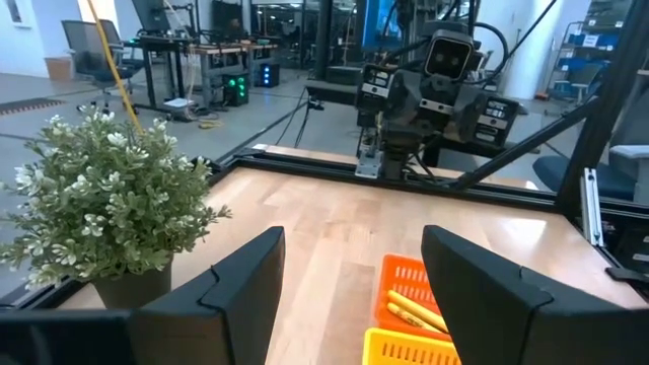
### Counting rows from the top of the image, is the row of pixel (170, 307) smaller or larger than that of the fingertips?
Larger.

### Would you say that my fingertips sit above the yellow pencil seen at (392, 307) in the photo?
Yes.

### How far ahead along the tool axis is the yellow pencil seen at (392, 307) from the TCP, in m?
0.223 m.

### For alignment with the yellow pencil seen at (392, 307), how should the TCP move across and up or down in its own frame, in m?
Right by 0.068 m, down by 0.216 m.

